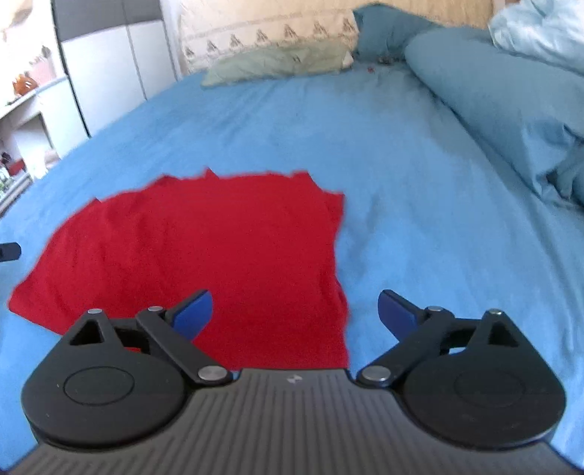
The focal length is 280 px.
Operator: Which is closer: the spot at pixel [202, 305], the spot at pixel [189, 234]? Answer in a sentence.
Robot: Depth-wise, of the spot at pixel [202, 305] and the spot at pixel [189, 234], the nearer is the spot at pixel [202, 305].
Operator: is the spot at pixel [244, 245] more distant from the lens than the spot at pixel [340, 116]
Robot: No
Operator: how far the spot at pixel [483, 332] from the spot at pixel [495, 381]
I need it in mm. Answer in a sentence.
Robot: The spot at pixel [483, 332] and the spot at pixel [495, 381] sit about 24 mm from each other.
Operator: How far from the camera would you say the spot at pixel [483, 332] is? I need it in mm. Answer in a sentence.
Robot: From the lens, the spot at pixel [483, 332] is about 67 mm away.
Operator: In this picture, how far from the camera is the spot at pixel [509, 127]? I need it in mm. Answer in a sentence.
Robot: The photo places the spot at pixel [509, 127] at a depth of 299 mm.
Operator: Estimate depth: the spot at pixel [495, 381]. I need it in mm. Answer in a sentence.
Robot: The depth of the spot at pixel [495, 381] is 46 mm.
